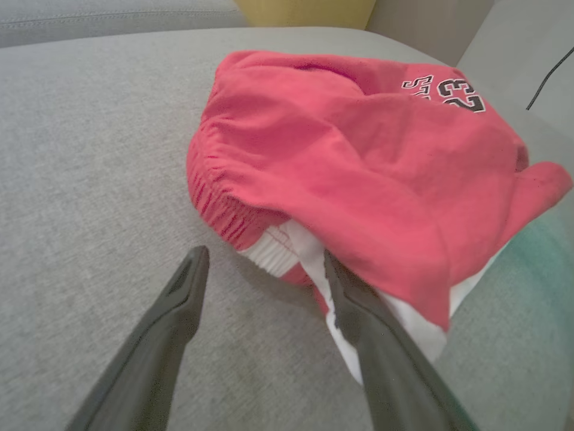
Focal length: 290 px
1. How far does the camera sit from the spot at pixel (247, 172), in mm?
101 mm
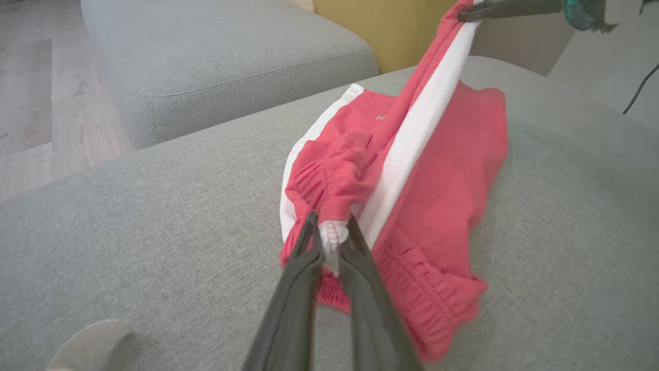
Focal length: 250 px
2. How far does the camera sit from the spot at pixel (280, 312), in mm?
63 mm
